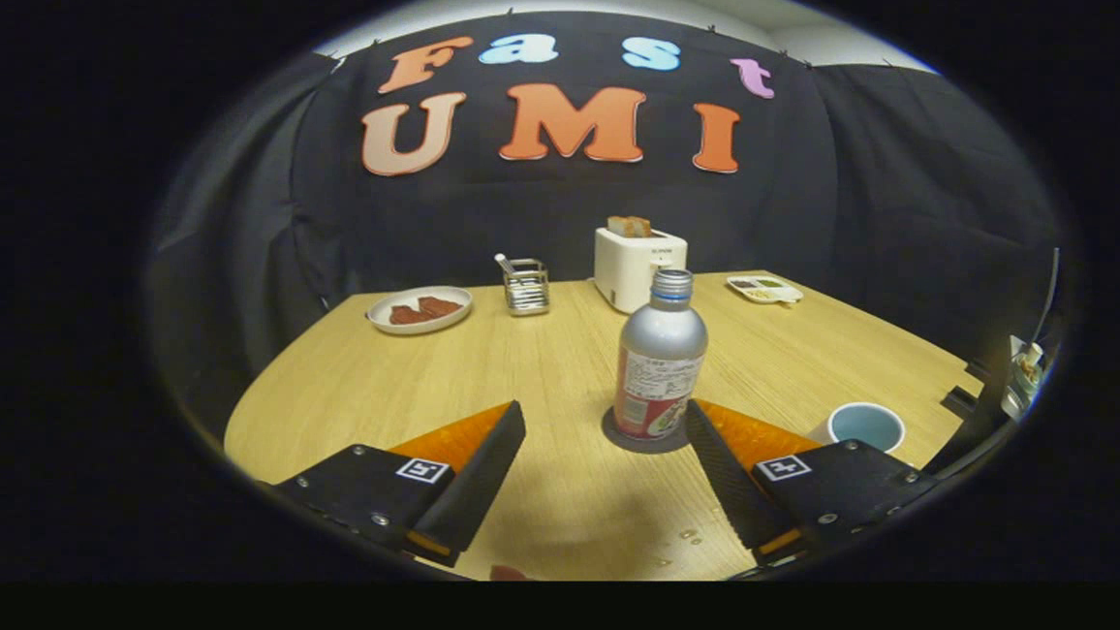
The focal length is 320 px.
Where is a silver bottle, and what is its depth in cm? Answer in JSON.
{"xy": [659, 359], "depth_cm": 20.1}
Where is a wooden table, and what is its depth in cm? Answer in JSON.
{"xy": [511, 372], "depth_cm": 35.1}
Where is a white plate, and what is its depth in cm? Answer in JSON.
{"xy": [420, 309], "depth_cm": 48.9}
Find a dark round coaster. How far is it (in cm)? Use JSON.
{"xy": [637, 438], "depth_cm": 24.9}
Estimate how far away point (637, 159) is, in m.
0.628
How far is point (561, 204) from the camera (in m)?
0.644
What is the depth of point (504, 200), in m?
0.616
